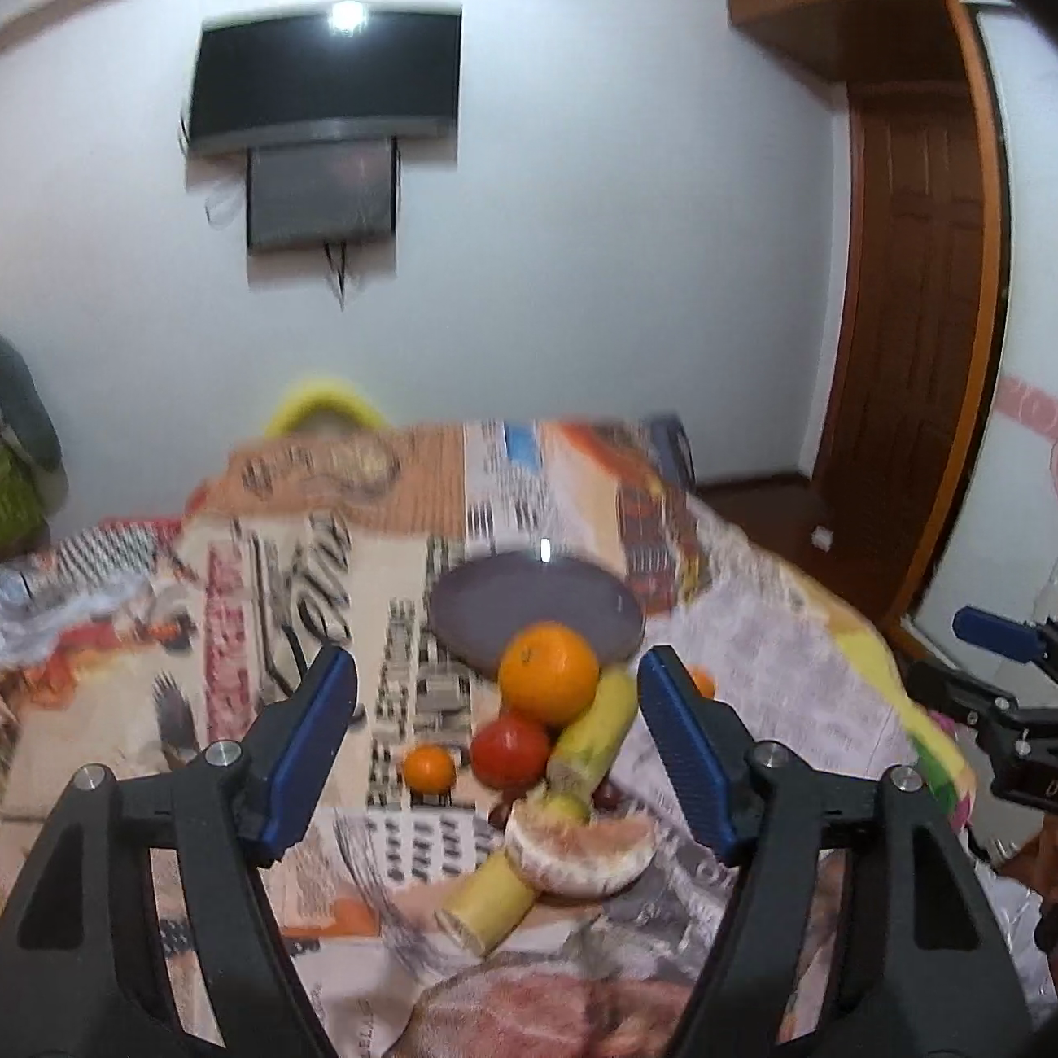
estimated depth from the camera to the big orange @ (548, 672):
0.303m.
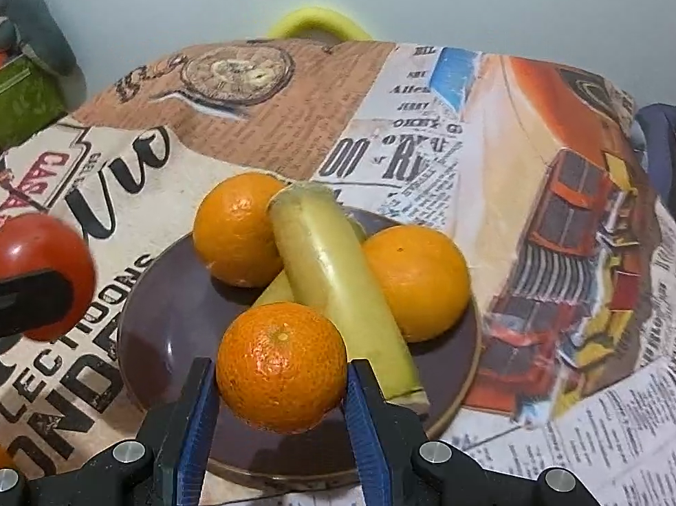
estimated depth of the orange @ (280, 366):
0.105m.
